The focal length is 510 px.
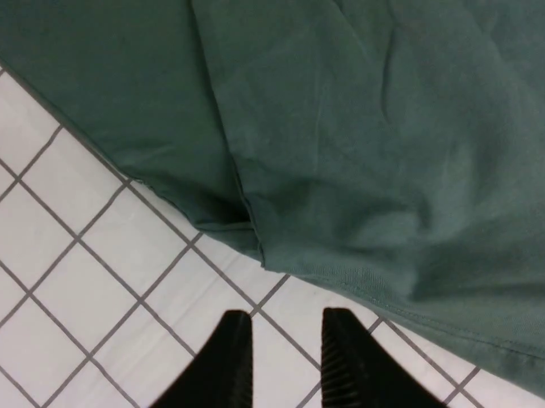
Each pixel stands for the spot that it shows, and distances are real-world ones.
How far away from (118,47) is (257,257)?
0.461 ft

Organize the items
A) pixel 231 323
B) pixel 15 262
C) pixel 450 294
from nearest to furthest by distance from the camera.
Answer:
pixel 231 323
pixel 450 294
pixel 15 262

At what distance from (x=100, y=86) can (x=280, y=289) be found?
15.0 cm

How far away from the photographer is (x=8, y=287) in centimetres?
28.8

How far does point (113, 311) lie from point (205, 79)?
0.136m

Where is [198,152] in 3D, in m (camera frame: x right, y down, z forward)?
(-0.039, -0.028, 0.276)

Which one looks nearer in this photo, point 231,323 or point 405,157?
point 231,323

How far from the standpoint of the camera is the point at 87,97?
0.945 feet

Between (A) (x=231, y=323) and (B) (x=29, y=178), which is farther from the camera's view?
(B) (x=29, y=178)

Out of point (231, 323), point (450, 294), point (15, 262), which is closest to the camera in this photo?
point (231, 323)

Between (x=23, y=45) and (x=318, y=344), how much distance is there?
0.235 meters

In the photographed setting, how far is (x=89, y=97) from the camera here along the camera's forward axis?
0.944 feet

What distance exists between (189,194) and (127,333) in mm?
83

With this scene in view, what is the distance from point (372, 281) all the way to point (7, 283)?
20.1cm

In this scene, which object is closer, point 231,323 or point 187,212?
point 231,323

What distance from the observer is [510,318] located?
0.818ft

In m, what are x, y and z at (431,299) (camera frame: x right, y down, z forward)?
(0.078, 0.047, 0.254)

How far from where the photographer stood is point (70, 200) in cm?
28.6

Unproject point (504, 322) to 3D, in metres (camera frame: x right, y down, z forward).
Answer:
(0.112, 0.057, 0.249)

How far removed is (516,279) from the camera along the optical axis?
25.0cm

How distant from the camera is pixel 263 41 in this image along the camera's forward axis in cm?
27.4

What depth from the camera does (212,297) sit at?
27.2 centimetres

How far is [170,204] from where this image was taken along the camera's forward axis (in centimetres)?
27.9
